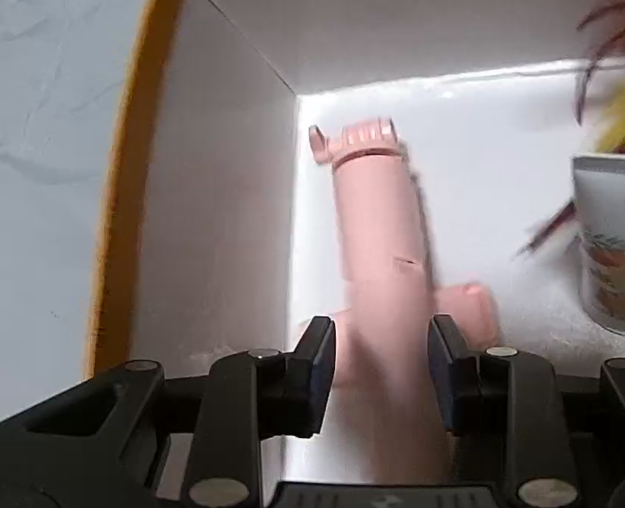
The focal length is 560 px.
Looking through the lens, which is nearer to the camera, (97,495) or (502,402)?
(97,495)

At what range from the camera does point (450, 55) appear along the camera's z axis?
197 mm

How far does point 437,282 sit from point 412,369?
0.045 m

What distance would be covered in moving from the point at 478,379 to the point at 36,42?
426 millimetres

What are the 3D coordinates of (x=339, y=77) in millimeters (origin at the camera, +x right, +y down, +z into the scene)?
(10, -71, 219)

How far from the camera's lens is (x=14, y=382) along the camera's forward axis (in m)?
0.314

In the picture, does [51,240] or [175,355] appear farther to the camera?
[51,240]

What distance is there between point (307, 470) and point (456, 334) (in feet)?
0.341

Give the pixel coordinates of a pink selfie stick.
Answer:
(382, 236)

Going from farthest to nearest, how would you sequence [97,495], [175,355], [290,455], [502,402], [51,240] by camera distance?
[51,240]
[290,455]
[175,355]
[502,402]
[97,495]

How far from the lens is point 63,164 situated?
0.330m

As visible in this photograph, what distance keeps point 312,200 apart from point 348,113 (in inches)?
1.54

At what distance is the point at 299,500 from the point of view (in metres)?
0.065

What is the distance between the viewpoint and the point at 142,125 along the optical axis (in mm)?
158

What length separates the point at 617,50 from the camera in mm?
176

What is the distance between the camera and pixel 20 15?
1.378ft

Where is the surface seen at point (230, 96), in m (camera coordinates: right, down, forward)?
(-0.030, -0.056, 0.196)

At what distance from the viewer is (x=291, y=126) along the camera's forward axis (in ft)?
0.759
